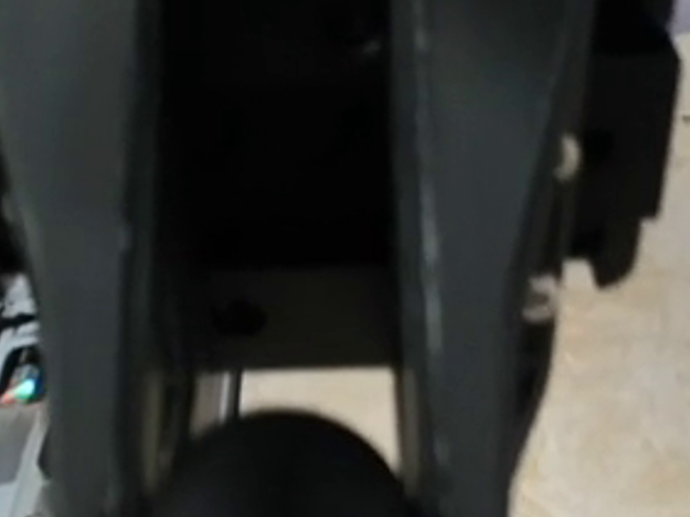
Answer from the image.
Q: Less than 50 millimetres from the camera: is that where point (471,279) is? True or false?
A: False.
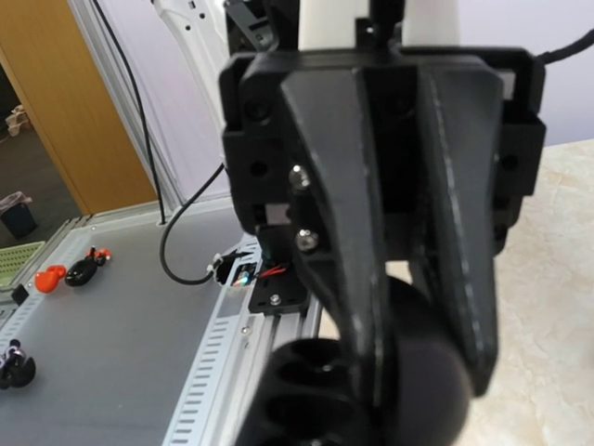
Q: Less than 800 millimetres from the camera: is that where point (537,318) is? True or false?
A: True.
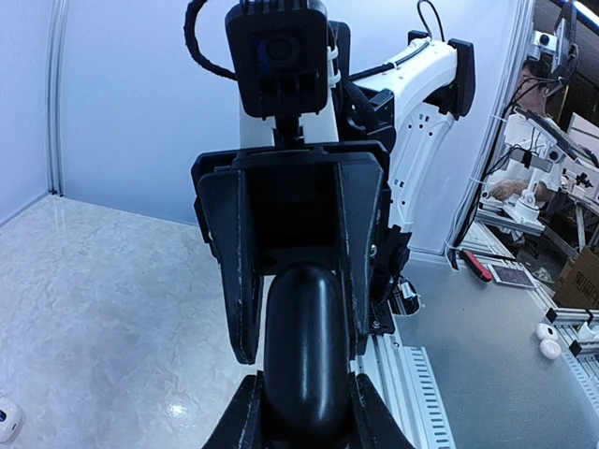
Q: Less than 170 millimetres from the camera: is that where point (330,282) is? True or false?
A: True.
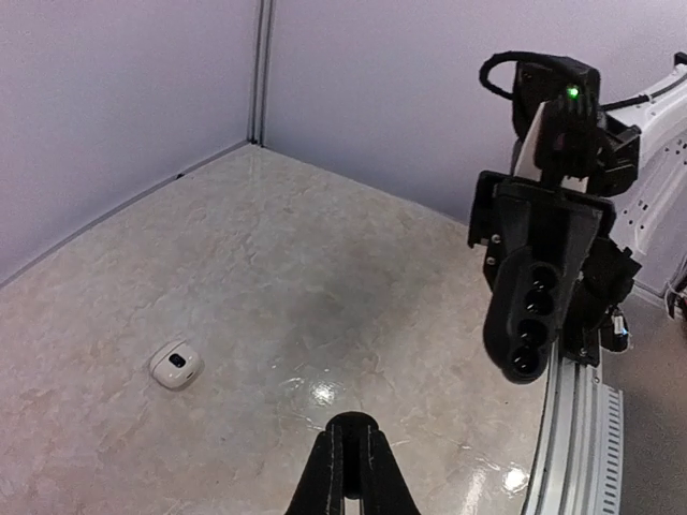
Q: Less than 400 millimetres from the camera: is that where point (141,180) is? True or false?
A: False.
